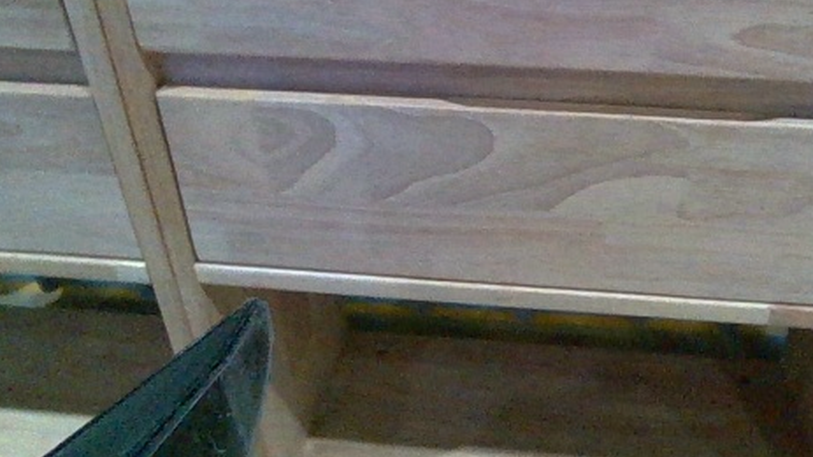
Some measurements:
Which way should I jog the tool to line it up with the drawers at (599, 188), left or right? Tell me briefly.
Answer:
Right, no doubt.
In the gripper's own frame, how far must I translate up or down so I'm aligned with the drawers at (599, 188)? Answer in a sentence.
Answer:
Move the gripper 152 mm down.
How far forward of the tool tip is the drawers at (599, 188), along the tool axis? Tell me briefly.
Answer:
283 mm along the approach axis.
